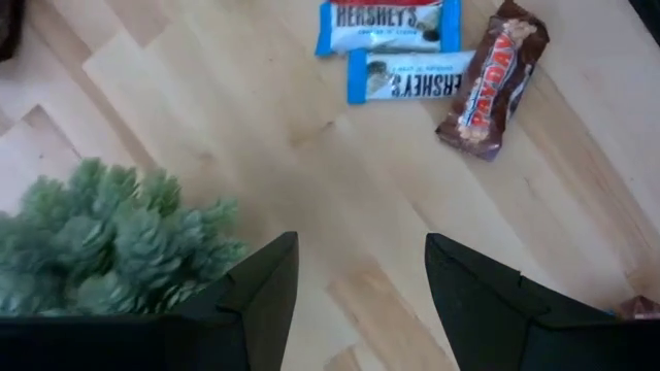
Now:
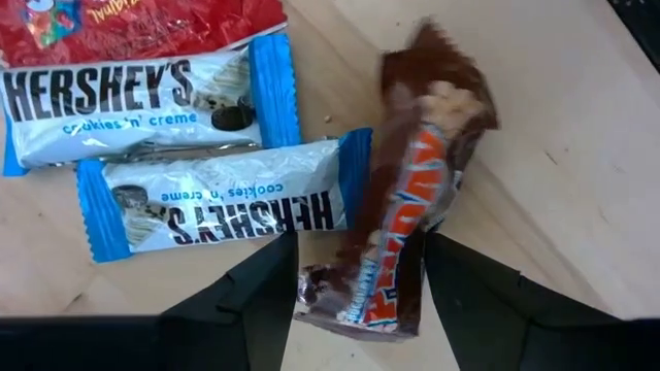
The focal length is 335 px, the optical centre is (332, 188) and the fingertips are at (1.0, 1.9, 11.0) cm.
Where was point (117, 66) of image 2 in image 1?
[383, 6]
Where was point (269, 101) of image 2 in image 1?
[446, 30]
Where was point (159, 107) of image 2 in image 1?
[401, 26]
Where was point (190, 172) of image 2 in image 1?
[408, 58]
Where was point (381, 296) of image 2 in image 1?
[480, 116]
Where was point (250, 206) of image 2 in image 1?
[435, 76]
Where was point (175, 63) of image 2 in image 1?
[410, 7]
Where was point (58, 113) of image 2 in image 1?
[358, 24]
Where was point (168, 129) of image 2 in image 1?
[403, 36]
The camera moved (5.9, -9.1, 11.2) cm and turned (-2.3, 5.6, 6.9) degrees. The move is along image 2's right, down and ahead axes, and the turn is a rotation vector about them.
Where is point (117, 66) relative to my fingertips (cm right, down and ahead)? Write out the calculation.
In image 1: (383, 6)
Lens distortion: small
Without the rotation = (383, 6) rotated by (2.3, -5.6, -6.9) degrees = (327, -13)
Parallax in x = 327 - 117 = 210 px
Pixels from centre = 327 - 332 = -5 px
Depth = (focal length × move right - pixels from centre × move ahead) / parallax = (335 × 5.9 - (-5) × 11.2) / 210 = (1976.5 - (-56)) / 210 = 2032.5 / 210 = 9.7 cm
Right of the camera = (x - centre x) × depth / focal length = (117 - 332) × 9.7 / 335 = -6.2 cm
Down from the camera = (y - centre y) × depth / focal length = (66 - 188) × 9.7 / 335 = -3.5 cm
From the fingertips = (right, down, depth) - fingertips = (-6.2, -3.5, 9.7) - (1.0, 1.9, 11.0) = (-7.2, -5.4, -1.3) cm
Is that point where the fingertips would close? no
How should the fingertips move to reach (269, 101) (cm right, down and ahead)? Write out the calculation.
In image 1: (446, 30)
Lens distortion: small
Without the rotation = (446, 30) rotated by (2.3, -5.6, -6.9) degrees = (392, 7)
Parallax in x = 392 - 269 = 123 px
Pixels from centre = 392 - 332 = 60 px
Depth = (focal length × move right - pixels from centre × move ahead) / parallax = (335 × 5.9 - 60 × 11.2) / 123 = (1976.5 - 672) / 123 = 1304.5 / 123 = 10.6 cm
Right of the camera = (x - centre x) × depth / focal length = (269 - 332) × 10.6 / 335 = -2.0 cm
Down from the camera = (y - centre y) × depth / focal length = (101 - 188) × 10.6 / 335 = -2.8 cm
From the fingertips = (right, down, depth) - fingertips = (-2.0, -2.8, 10.6) - (1.0, 1.9, 11.0) = (-3.0, -4.7, -0.4) cm
Is that point where the fingertips would close? no
